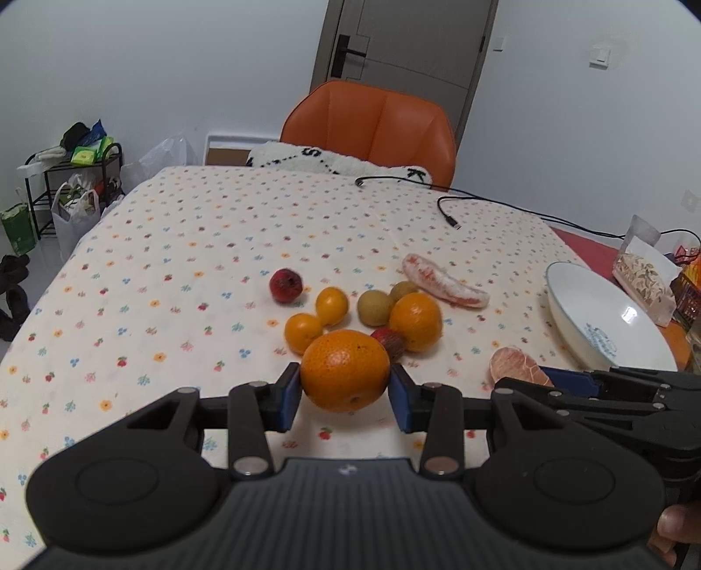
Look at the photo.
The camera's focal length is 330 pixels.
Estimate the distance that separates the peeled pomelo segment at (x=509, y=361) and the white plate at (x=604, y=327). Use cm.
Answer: 22.0
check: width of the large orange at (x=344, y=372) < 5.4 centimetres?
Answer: Yes
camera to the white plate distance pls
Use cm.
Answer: 29.7
